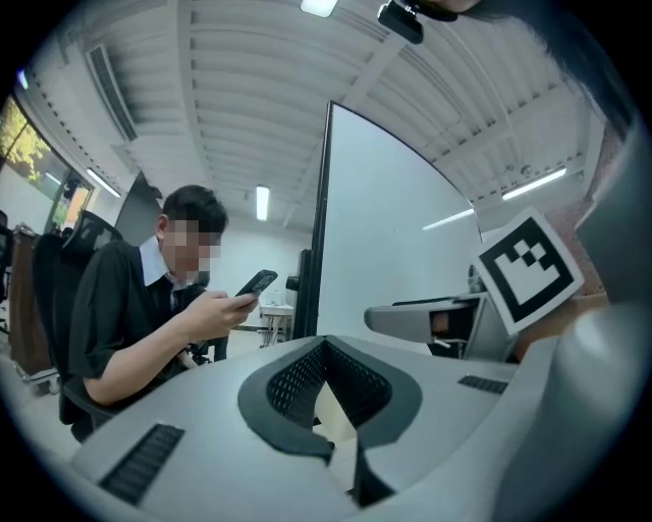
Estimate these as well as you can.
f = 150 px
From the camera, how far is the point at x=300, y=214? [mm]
roughly 3499 mm
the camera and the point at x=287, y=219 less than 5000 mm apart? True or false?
true
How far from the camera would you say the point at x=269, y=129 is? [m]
roughly 1.573 m
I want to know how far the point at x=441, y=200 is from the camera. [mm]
roughly 594 mm
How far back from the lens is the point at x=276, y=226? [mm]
roughly 3525 mm
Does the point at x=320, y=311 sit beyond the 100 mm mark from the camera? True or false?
true
